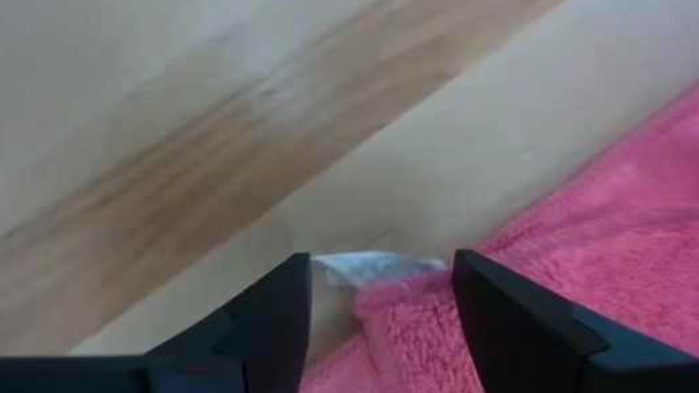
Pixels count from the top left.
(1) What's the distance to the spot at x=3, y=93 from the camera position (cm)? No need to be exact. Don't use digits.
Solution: Ten centimetres.
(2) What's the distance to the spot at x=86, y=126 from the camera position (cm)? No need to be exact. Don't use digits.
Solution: Ten centimetres.
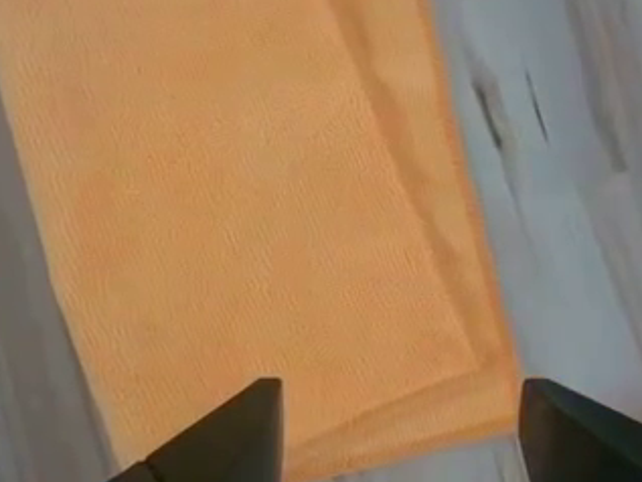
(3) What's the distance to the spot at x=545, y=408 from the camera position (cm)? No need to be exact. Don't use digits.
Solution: Nine centimetres.
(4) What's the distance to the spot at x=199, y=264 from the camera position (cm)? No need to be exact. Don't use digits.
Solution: Twenty-five centimetres.
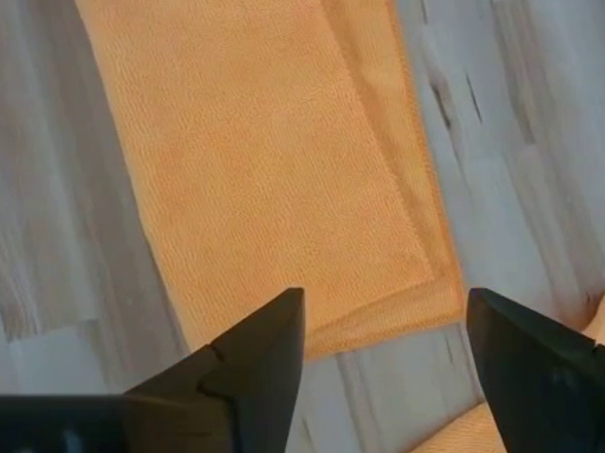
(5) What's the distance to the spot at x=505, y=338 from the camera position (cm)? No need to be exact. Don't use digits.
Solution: Eight centimetres.
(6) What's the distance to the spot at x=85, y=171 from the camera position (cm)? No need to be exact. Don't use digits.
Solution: Twenty-five centimetres.
